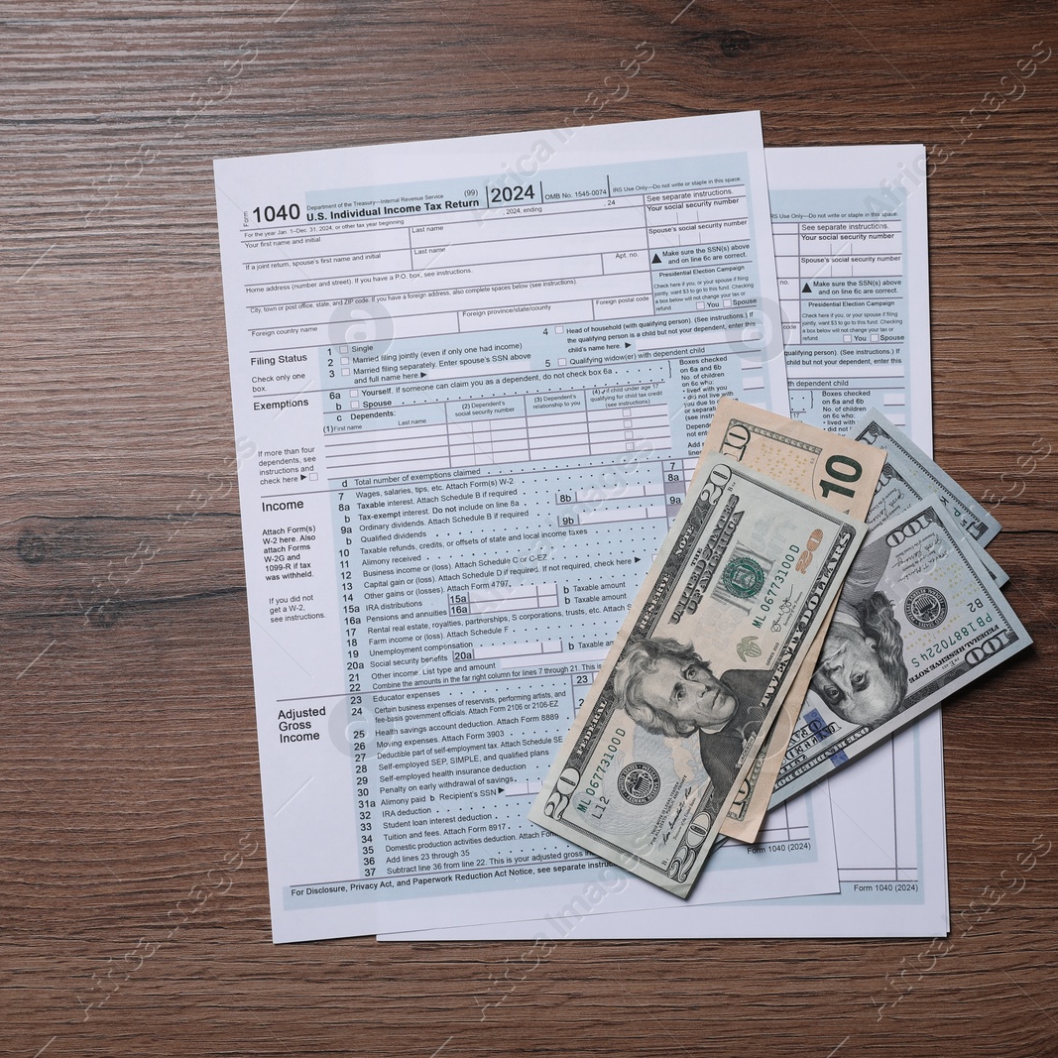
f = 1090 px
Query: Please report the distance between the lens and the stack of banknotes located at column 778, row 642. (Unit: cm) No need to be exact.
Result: 41
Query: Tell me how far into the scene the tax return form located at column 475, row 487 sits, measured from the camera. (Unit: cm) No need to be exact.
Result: 41
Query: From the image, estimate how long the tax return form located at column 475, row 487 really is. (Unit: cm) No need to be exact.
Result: 31
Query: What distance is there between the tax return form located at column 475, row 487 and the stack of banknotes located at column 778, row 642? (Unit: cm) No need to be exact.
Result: 13
